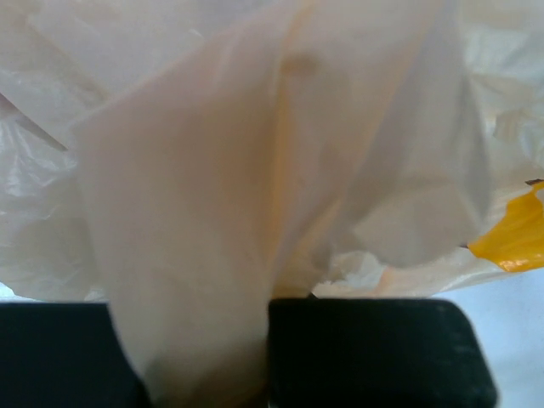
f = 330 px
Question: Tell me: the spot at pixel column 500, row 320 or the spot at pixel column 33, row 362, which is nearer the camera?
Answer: the spot at pixel column 33, row 362

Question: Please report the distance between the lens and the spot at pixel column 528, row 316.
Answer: 29.8 cm

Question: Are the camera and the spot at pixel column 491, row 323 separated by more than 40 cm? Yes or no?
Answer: no

